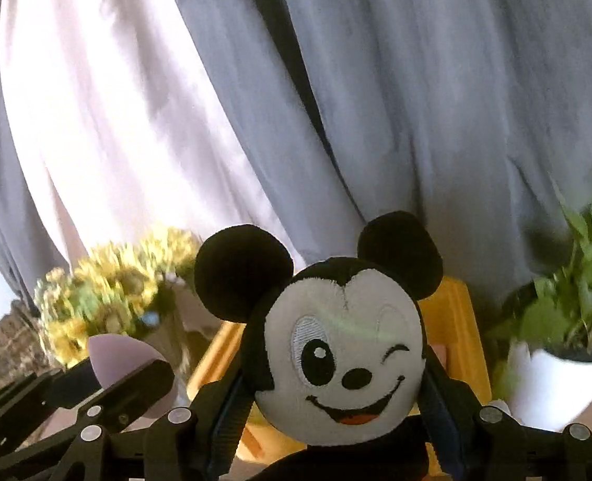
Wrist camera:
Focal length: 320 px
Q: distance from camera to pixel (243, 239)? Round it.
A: 4 inches.
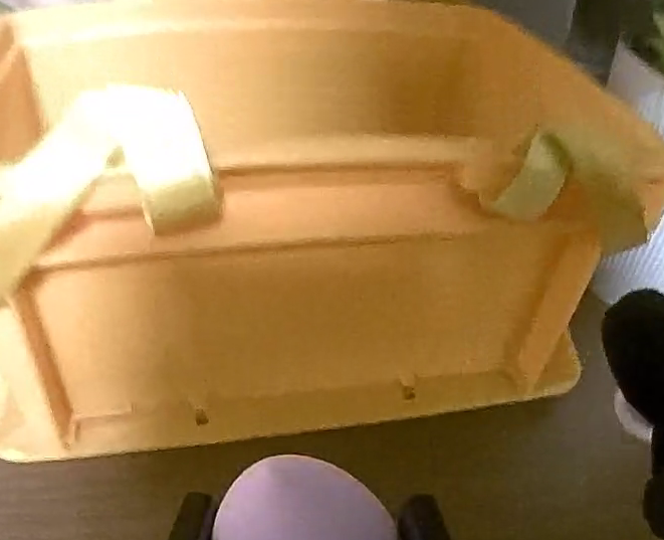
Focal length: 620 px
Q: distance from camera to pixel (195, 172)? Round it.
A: 6 inches.
